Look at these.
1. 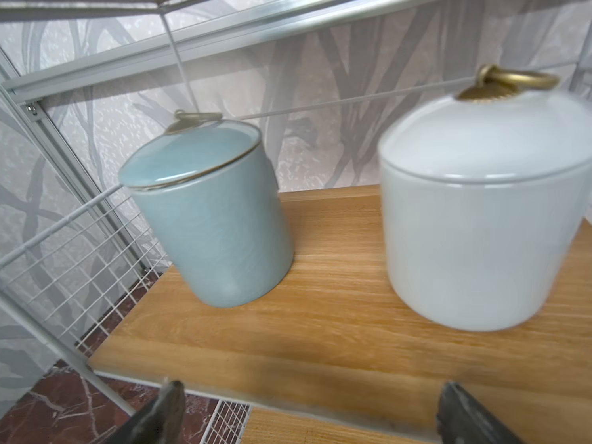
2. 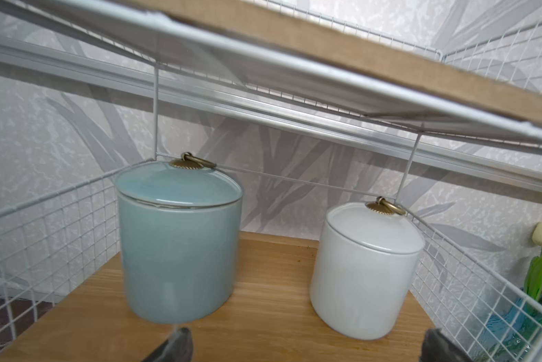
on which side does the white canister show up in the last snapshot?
right
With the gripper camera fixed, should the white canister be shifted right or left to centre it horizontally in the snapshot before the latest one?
left
